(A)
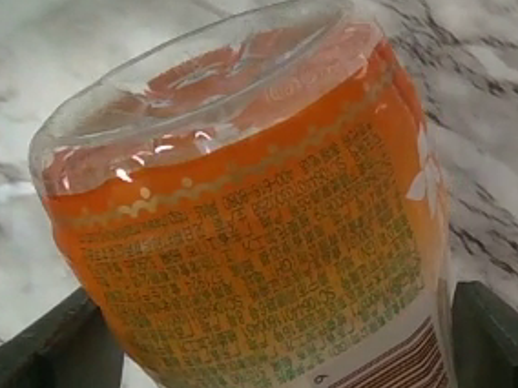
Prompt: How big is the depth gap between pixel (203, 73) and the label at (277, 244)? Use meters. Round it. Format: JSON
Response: {"result_m": 0.02}

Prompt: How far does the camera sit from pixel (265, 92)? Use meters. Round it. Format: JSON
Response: {"result_m": 0.11}

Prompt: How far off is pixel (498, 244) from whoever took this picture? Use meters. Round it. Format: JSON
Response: {"result_m": 0.22}

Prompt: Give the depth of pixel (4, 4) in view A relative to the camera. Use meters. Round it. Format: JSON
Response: {"result_m": 0.22}

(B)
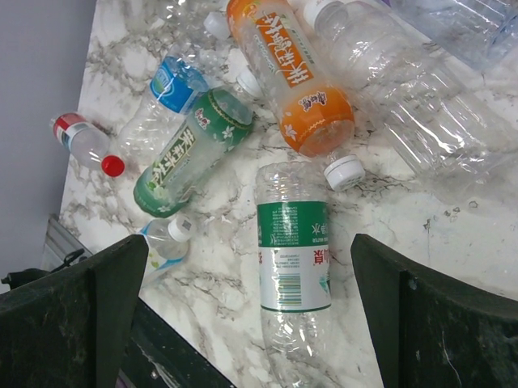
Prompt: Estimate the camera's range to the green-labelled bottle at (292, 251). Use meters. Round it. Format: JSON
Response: {"result_m": 0.29}

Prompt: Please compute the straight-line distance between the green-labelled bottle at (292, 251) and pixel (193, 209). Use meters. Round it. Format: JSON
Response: {"result_m": 0.21}

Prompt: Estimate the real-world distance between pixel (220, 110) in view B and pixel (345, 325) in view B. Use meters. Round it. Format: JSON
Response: {"result_m": 0.24}

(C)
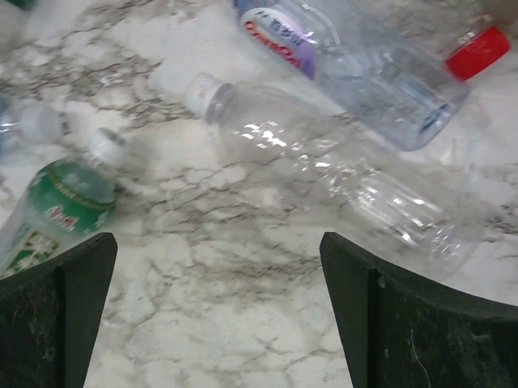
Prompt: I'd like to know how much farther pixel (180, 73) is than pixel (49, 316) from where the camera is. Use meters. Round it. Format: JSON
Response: {"result_m": 0.20}

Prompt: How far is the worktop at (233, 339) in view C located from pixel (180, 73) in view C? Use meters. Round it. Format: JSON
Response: {"result_m": 0.23}

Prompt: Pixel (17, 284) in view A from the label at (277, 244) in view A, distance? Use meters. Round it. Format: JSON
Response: {"result_m": 0.22}

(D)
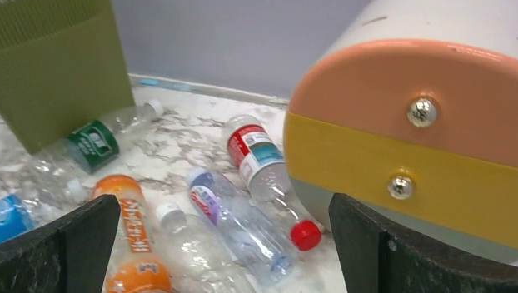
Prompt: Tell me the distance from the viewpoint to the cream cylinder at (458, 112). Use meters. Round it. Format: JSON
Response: {"result_m": 0.26}

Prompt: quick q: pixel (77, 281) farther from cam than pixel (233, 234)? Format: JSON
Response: {"result": false}

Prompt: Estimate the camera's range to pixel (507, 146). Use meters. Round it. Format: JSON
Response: {"result_m": 0.26}

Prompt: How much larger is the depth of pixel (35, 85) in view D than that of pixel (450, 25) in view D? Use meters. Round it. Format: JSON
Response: {"result_m": 0.22}

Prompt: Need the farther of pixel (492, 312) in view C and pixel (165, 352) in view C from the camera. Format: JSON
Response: {"result": "pixel (165, 352) in view C"}

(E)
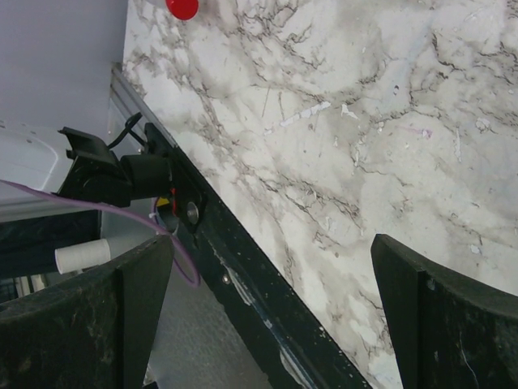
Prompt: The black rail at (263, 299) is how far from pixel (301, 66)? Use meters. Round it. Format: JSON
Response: {"result_m": 0.24}

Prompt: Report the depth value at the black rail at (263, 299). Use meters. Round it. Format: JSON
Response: {"result_m": 0.38}

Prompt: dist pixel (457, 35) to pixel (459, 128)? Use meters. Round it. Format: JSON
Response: {"result_m": 0.05}

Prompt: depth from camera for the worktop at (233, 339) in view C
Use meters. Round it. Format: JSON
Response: {"result_m": 0.30}

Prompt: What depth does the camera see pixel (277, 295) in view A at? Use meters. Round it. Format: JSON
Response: {"result_m": 0.11}

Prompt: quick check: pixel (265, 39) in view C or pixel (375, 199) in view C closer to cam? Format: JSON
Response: {"result": "pixel (265, 39) in view C"}

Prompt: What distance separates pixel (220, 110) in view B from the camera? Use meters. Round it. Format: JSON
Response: {"result_m": 0.36}

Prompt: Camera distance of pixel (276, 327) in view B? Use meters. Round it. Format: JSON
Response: {"result_m": 0.29}

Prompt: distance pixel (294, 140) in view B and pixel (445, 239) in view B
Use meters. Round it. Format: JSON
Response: {"result_m": 0.14}

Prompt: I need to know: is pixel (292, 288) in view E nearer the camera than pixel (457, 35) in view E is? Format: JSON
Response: {"result": false}

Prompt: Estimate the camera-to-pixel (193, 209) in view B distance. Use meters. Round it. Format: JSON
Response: {"result_m": 0.46}

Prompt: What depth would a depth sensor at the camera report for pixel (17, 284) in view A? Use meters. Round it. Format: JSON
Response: {"result_m": 0.31}

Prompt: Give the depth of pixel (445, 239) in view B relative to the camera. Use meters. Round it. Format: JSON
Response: {"result_m": 0.27}

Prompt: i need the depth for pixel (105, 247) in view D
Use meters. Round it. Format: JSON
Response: {"result_m": 0.13}

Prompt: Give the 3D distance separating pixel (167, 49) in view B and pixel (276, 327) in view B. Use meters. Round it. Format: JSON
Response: {"result_m": 0.43}

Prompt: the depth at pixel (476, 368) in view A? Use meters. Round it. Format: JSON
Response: {"result_m": 0.12}

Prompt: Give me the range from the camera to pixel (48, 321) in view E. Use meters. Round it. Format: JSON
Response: {"result_m": 0.07}

